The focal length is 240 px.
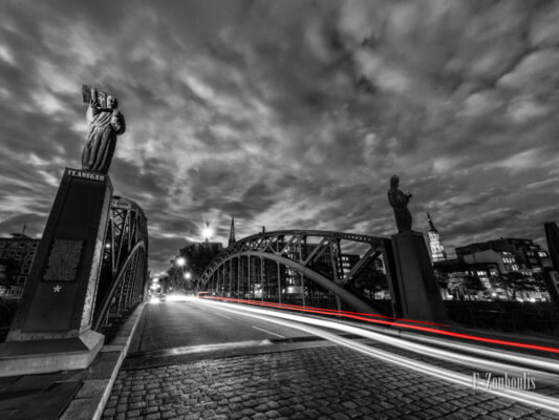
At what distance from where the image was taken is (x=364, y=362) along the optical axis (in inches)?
230

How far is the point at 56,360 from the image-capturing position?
429 cm

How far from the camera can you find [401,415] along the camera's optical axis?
3.39 meters

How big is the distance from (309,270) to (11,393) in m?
14.5

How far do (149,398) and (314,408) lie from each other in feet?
8.67

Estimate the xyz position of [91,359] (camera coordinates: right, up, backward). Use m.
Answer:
(-3.88, -3.10, -4.70)

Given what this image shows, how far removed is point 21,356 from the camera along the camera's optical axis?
4122 mm

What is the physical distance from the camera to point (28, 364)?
414cm

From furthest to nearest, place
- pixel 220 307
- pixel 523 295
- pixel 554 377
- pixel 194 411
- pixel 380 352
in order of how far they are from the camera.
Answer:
pixel 523 295 → pixel 220 307 → pixel 380 352 → pixel 554 377 → pixel 194 411

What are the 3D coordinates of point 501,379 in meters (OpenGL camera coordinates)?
(4.28, -3.29, -4.69)

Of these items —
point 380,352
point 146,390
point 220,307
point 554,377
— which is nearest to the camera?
point 146,390

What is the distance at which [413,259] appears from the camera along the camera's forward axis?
31.4ft

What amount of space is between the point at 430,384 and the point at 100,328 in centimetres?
1012

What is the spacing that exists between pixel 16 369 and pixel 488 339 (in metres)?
10.7

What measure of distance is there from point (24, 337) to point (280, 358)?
550cm

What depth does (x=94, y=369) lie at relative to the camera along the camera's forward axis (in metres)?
4.32

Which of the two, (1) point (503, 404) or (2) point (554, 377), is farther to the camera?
(2) point (554, 377)

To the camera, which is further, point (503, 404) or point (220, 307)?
point (220, 307)

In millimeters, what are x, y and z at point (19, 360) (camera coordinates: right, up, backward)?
(-4721, -2747, -4090)

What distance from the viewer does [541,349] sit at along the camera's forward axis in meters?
5.61

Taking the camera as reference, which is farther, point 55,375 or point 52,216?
point 52,216

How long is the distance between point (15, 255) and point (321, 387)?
380 feet

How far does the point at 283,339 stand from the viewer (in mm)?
8215
